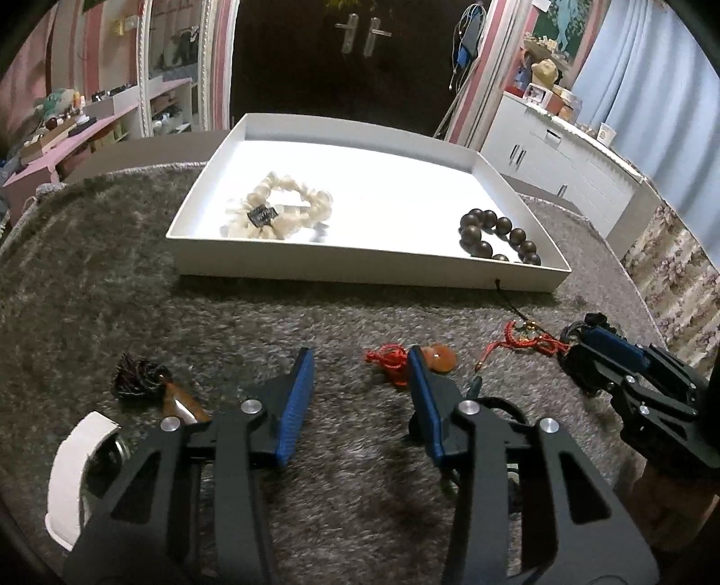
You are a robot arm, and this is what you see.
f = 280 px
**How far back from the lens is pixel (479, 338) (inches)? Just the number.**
7.1

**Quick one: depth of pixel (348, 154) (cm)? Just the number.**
31.4

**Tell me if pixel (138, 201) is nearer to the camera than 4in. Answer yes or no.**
no

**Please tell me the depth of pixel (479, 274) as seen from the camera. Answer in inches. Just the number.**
7.6

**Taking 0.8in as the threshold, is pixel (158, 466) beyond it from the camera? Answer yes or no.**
yes

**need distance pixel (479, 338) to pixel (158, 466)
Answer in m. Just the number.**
0.191

